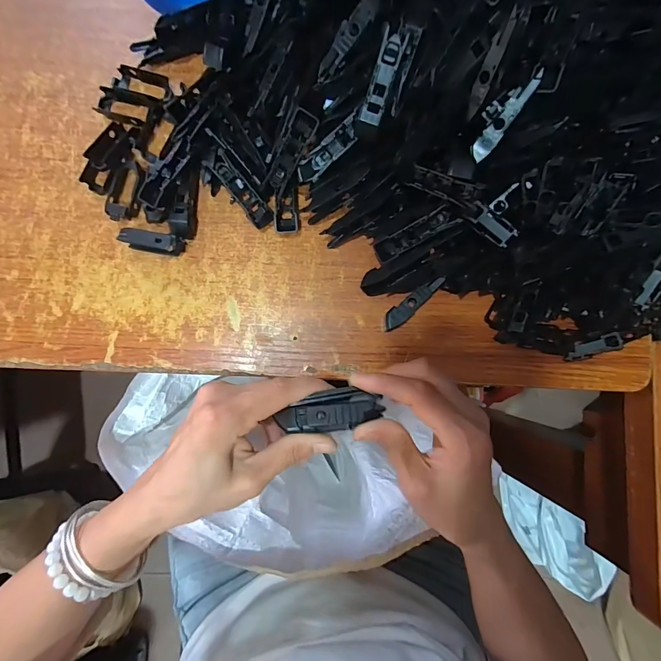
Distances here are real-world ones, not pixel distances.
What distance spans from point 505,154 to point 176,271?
27.1cm

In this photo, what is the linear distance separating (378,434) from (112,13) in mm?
427

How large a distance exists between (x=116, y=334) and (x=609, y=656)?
3.982 ft

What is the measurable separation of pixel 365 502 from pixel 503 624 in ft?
0.493

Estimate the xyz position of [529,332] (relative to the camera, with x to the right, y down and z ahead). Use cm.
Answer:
(16.1, 0.2, 29.8)

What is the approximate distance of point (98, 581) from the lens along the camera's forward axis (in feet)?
0.769

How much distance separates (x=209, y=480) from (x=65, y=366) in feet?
0.616

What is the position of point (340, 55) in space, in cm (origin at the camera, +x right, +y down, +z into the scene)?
(0.7, -19.6, 26.3)

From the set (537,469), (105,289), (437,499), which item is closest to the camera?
(437,499)

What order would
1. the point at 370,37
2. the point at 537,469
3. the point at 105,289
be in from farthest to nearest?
the point at 537,469 > the point at 105,289 > the point at 370,37

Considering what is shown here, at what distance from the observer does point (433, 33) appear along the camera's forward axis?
246 millimetres

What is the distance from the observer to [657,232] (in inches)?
10.09

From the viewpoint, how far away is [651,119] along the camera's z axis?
25.7 cm

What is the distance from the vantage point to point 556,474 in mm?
480

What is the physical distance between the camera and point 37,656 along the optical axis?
238 millimetres

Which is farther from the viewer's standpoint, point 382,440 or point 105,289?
point 105,289

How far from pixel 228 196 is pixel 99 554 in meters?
0.274

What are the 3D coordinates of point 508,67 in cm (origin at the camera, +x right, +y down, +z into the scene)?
(12.2, -18.1, 25.4)

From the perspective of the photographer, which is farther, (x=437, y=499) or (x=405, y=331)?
(x=405, y=331)

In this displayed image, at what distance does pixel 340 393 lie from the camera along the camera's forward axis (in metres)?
0.224

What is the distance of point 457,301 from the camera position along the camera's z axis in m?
0.317

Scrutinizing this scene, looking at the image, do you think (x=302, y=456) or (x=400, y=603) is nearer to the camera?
(x=302, y=456)

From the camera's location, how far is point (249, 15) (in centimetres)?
28.1
